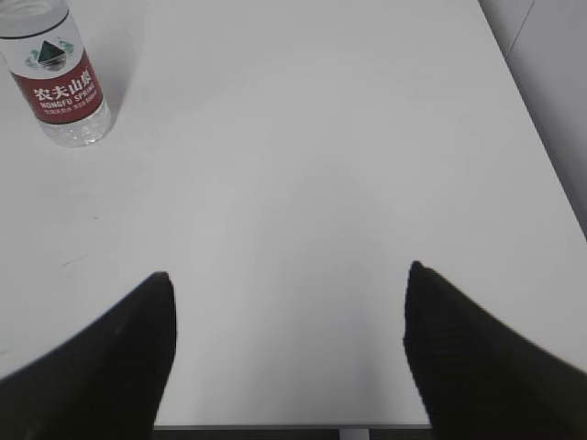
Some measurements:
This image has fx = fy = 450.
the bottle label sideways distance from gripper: left 19 cm
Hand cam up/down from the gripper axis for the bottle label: up
